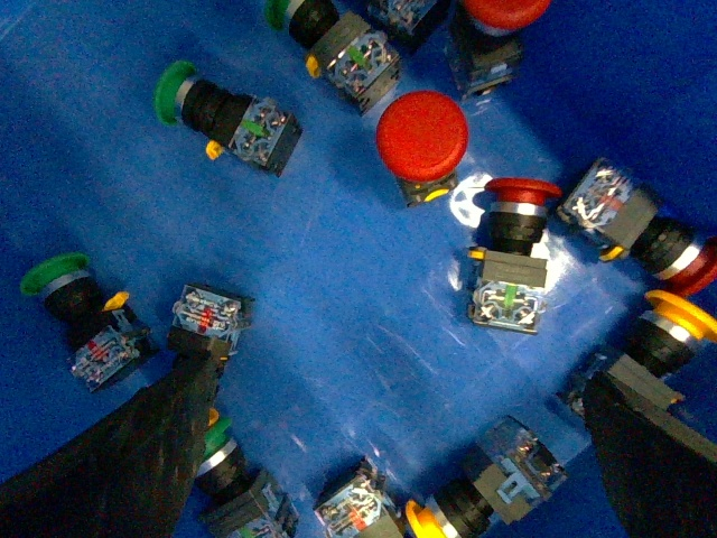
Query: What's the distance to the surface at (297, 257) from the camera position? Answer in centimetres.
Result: roughly 26.0 centimetres
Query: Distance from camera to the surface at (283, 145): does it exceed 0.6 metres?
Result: no
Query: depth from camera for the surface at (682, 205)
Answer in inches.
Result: roughly 8.2 inches
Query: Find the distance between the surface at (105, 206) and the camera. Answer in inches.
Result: roughly 10.9 inches
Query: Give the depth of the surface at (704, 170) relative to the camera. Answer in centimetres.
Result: roughly 18.6 centimetres
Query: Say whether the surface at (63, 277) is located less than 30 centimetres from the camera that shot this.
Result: yes
